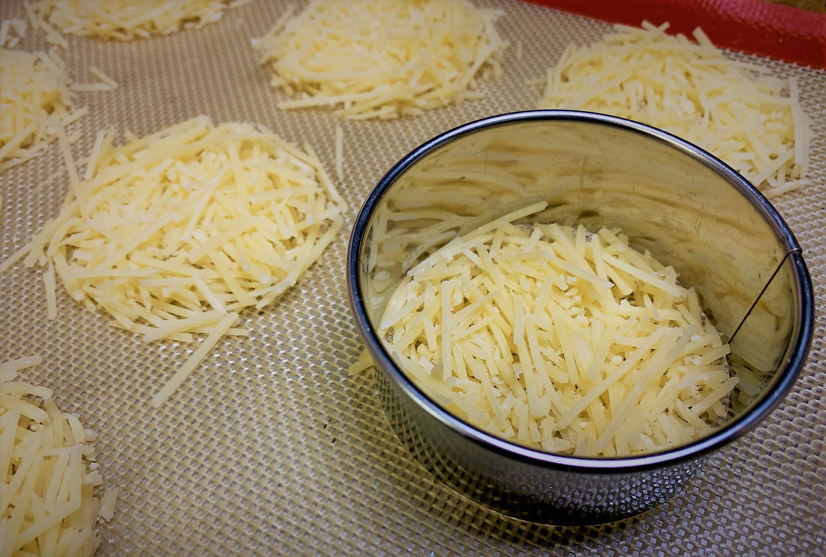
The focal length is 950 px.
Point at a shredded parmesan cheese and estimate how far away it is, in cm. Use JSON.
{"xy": [560, 339], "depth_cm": 18.2}
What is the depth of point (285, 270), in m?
0.205
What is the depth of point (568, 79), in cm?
24.7
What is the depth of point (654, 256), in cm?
20.7
